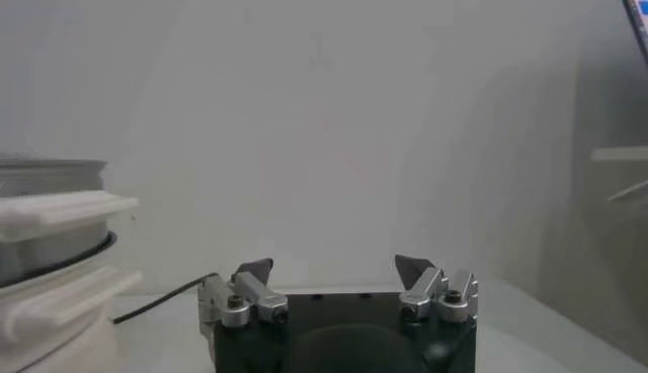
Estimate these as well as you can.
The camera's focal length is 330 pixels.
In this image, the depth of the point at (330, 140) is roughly 56 centimeters.
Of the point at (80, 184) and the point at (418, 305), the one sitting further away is the point at (80, 184).
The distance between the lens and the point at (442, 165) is 59 centimeters.
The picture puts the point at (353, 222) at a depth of 58 centimeters.
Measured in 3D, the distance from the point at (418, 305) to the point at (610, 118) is 70 centimeters.
